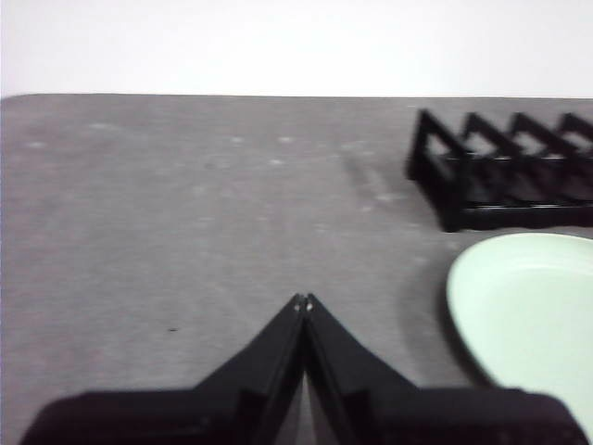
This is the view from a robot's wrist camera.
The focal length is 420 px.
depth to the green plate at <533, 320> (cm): 29.2
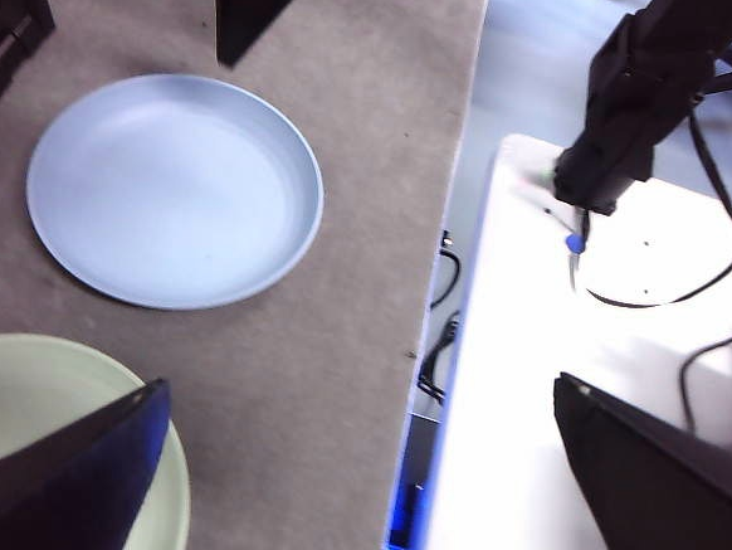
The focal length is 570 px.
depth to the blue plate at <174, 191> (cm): 42.8
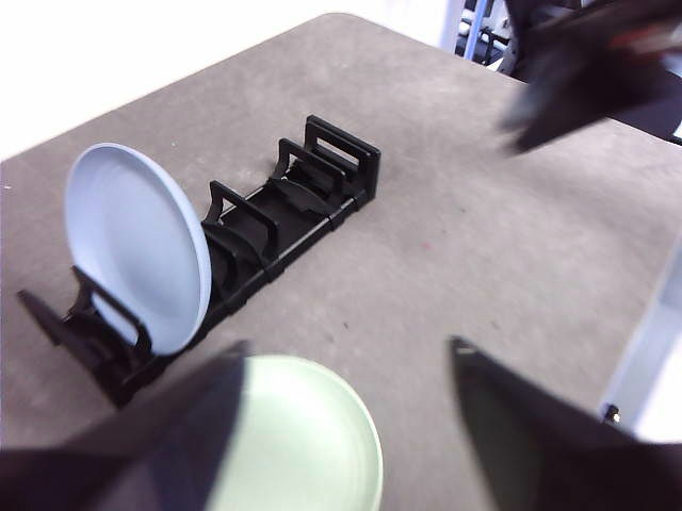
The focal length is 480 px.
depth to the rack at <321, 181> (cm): 64.8
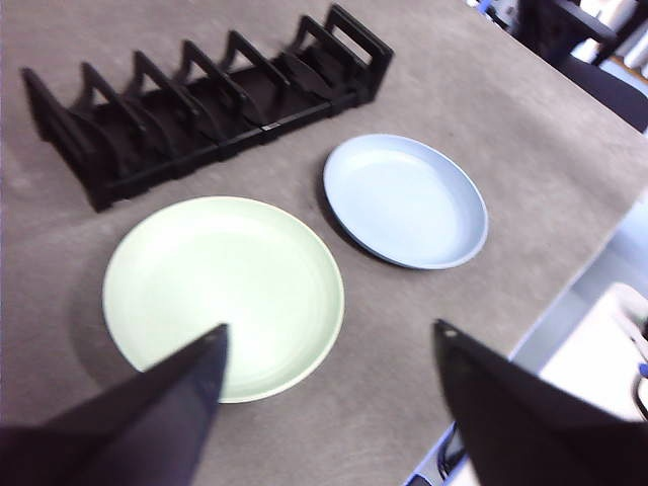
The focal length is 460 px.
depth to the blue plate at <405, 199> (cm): 55.1
